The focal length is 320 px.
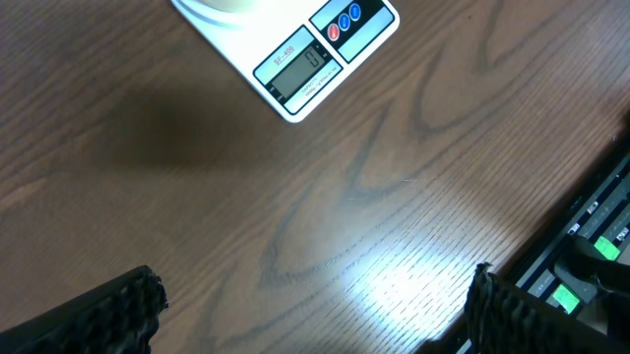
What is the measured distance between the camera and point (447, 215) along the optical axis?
32.0 centimetres

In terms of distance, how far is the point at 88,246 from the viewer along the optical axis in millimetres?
295

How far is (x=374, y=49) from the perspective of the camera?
308mm

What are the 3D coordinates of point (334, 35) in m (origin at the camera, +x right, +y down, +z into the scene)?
(0.015, -0.134, 0.301)

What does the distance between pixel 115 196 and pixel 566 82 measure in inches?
18.51

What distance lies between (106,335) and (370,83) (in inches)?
11.74

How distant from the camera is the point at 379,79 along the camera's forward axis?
12.64 inches

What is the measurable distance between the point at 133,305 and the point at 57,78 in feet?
1.057

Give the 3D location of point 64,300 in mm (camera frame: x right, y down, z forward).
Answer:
(-233, 114, 291)

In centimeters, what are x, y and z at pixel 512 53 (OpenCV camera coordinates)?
(20.4, -13.0, 33.2)

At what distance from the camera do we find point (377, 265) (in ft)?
1.026

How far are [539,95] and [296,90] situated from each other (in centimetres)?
25.5

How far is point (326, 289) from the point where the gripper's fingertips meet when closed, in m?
0.226

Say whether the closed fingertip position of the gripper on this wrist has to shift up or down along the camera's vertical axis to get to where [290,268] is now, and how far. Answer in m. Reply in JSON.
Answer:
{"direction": "down", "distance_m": 0.054}

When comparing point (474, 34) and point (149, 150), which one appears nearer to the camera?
point (149, 150)

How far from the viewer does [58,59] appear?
30.0cm

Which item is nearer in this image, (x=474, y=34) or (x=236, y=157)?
(x=236, y=157)

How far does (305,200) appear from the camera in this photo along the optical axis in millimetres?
311

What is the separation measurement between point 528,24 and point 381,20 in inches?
6.46

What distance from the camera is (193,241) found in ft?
0.989

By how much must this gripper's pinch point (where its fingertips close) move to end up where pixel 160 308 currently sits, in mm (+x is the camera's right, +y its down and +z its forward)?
(-47, 6, 1)

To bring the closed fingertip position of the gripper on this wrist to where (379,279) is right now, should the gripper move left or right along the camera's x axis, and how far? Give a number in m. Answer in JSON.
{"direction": "right", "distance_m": 0.061}

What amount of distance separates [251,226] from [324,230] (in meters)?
0.070

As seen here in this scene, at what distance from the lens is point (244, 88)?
31.1cm

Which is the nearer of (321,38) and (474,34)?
(321,38)
